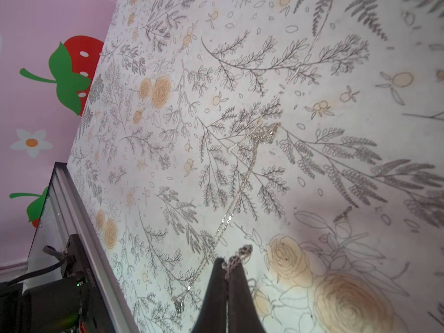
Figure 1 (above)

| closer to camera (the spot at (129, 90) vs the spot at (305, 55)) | The spot at (305, 55) |
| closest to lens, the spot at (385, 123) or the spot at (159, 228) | The spot at (385, 123) |
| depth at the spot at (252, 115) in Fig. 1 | 15.8 centimeters |
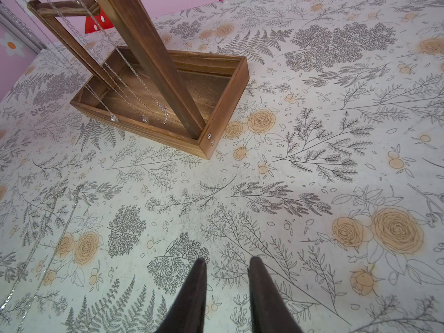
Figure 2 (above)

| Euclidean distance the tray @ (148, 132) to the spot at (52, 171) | 21.3 centimeters |
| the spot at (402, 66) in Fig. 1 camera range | 10.3 centimeters |
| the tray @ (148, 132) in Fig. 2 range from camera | 28.5 centimeters |
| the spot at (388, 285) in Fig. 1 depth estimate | 9.9 centimeters |
